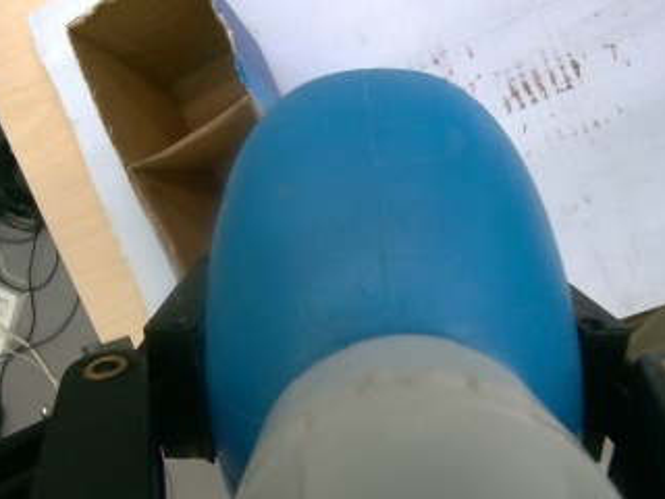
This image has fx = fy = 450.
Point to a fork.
Not in view.

